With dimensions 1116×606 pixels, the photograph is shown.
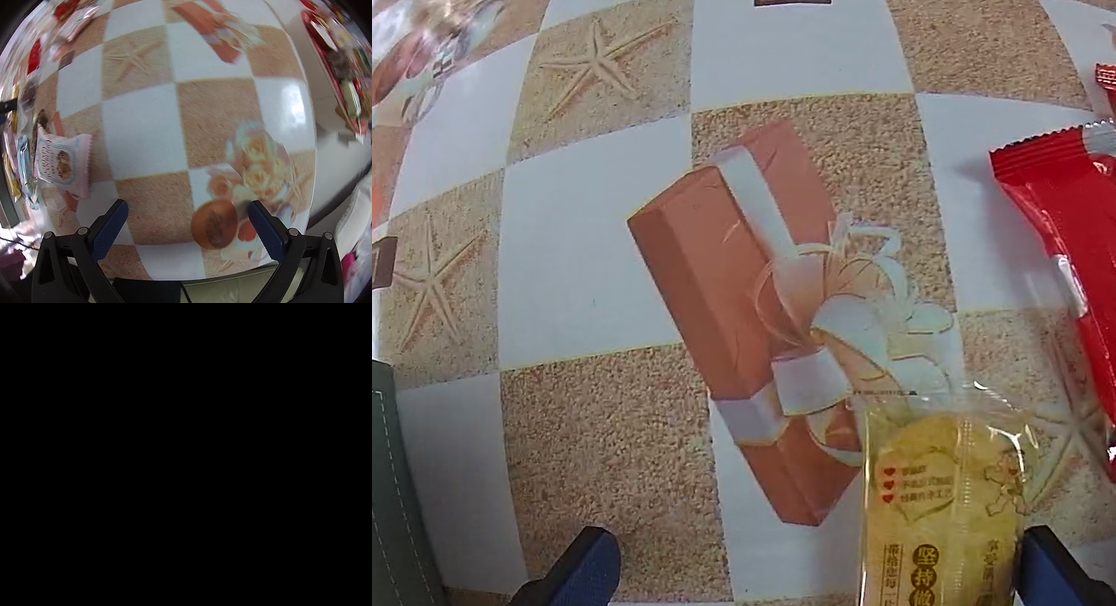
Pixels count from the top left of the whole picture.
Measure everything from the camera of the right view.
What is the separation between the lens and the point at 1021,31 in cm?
12.0

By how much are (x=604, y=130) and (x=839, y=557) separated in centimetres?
13.1

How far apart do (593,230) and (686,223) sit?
2.6 centimetres

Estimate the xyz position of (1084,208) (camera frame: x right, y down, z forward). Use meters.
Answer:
(0.080, -0.028, 0.090)

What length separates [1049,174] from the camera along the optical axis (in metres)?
0.095

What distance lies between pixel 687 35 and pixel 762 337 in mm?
101

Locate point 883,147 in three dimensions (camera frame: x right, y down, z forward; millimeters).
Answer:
(35, -42, 115)

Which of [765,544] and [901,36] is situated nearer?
[765,544]

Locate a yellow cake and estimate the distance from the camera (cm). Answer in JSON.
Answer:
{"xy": [936, 550], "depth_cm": 7.9}

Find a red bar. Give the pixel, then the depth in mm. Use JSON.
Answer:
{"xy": [1103, 292], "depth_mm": 86}

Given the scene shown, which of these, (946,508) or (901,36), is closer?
(946,508)

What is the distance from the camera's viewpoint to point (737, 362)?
108mm

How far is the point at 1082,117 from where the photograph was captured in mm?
110

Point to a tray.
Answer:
(383,489)

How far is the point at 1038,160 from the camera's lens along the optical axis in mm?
97

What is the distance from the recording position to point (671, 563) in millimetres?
99

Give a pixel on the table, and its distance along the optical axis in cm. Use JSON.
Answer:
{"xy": [645, 459], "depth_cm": 10.6}

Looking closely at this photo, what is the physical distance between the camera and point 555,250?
0.122 metres

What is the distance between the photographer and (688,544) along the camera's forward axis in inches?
3.94

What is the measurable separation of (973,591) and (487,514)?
128mm
